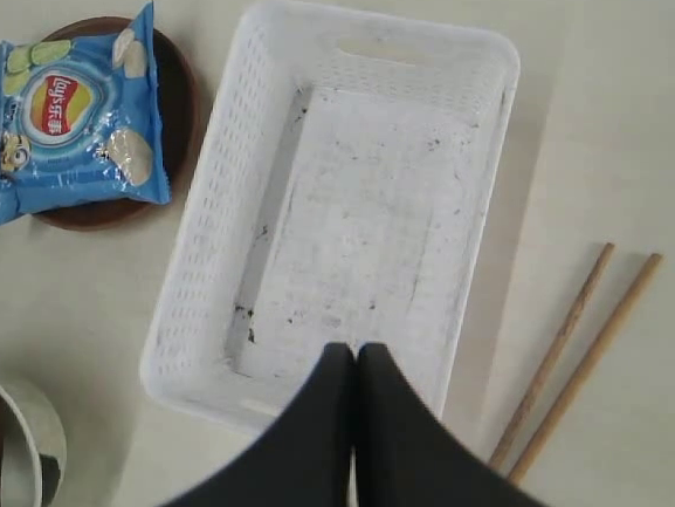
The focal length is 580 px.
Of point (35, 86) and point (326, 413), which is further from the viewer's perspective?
point (35, 86)

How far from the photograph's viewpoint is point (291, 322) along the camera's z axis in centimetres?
37.0

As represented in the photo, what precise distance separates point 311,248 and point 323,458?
302mm

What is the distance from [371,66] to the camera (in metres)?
0.341

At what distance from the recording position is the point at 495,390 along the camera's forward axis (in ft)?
1.146

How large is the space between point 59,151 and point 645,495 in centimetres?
39.8

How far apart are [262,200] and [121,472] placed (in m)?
0.197

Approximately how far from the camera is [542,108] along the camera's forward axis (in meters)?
0.365

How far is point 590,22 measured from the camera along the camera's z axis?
36.7cm

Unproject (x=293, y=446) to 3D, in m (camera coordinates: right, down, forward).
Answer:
(-0.006, 0.025, 0.077)

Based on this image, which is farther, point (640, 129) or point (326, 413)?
point (640, 129)

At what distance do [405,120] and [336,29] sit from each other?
85 millimetres

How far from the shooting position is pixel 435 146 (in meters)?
0.369

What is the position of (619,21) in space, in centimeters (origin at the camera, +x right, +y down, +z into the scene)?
(17.8, -14.7, 36.4)

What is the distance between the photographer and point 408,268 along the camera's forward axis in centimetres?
36.3

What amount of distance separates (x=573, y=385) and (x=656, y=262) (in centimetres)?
8.7

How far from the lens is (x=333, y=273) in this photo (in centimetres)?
37.0

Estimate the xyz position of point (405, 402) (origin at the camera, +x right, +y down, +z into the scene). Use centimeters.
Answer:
(1.1, 2.3, 9.1)

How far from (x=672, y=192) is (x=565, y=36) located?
0.385 ft

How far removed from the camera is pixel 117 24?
0.397 metres
